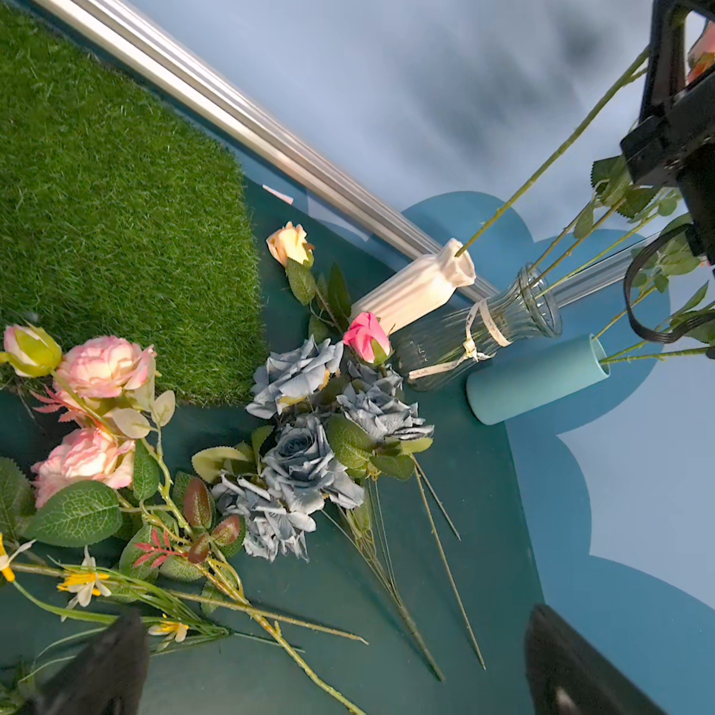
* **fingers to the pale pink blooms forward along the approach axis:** 17 centimetres
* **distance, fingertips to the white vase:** 40 centimetres
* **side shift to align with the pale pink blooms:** left: 15 centimetres
